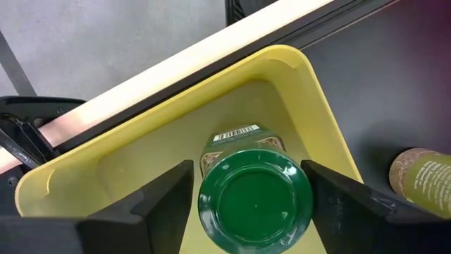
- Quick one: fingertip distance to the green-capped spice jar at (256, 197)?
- 0.029 m away.
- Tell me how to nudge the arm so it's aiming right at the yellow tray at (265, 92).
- 0.019 m right and 0.021 m up, then it's aligned.
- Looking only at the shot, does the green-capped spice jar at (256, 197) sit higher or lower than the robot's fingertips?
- The green-capped spice jar at (256, 197) is lower in the shot.
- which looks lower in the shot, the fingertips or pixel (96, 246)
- In the shot, pixel (96, 246) appears lower than the fingertips.
